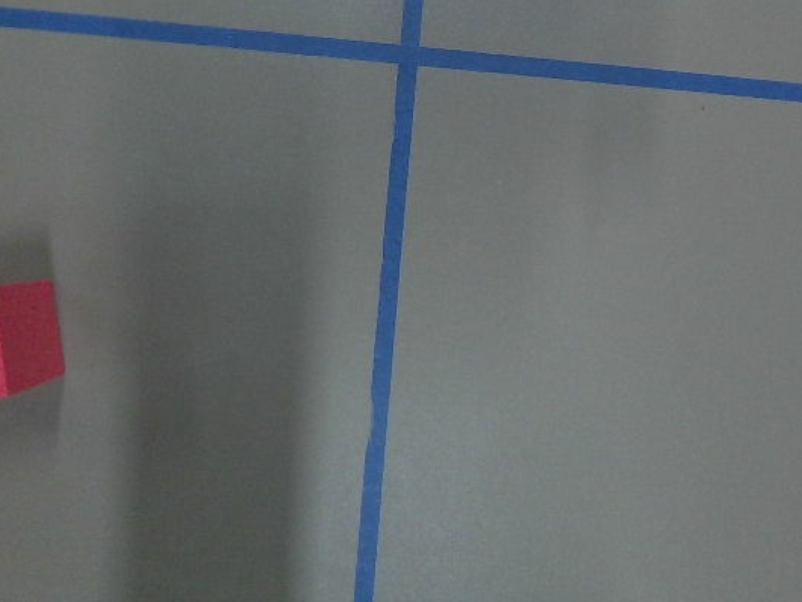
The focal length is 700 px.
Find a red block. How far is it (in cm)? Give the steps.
Position in the image: (26, 337)
Opposite edges: (27, 282), (27, 388)
Apparent span = 388 - 282 = 106 px
Real span ≈ 5.1 cm
Depth = focal length * real span / apparent span = 700 * 5.1 / 106 = 33.7 cm
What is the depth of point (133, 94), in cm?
35.7
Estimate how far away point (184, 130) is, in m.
0.359
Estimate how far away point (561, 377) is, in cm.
37.3
